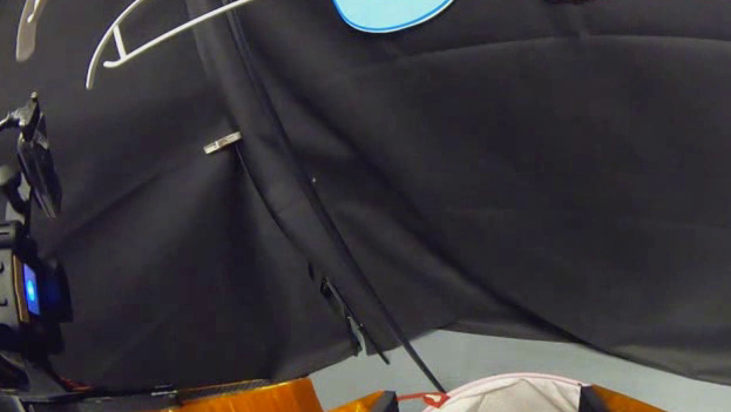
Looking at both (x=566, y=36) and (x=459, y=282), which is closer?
(x=566, y=36)

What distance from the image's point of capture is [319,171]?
995 mm

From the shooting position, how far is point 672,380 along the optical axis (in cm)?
61.2

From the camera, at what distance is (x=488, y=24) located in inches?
18.74

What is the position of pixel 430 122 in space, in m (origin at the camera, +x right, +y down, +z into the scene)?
(0.110, -0.171, 0.655)

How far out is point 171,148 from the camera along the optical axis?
948 millimetres

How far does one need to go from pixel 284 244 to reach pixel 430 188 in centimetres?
61.1

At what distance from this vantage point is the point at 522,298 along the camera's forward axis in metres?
0.794

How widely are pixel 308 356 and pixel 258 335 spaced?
0.220 meters

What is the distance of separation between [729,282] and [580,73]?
489mm

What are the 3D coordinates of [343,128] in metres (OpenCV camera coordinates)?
(-0.056, -0.191, 0.814)

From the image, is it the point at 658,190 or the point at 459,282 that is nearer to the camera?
the point at 658,190

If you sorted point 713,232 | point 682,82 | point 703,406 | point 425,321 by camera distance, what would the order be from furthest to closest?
point 425,321, point 703,406, point 713,232, point 682,82

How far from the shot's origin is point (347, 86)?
733mm

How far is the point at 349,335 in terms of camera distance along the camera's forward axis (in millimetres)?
1326

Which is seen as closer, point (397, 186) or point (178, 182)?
point (397, 186)

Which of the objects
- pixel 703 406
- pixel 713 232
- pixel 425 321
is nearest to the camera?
pixel 713 232

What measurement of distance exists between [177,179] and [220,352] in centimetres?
62.3

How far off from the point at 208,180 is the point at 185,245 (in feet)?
0.731

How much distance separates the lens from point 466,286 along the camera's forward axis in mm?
988

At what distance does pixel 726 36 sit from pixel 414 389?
1236mm

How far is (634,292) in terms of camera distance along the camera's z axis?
564 mm

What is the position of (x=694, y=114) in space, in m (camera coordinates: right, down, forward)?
(0.411, -0.151, 0.334)
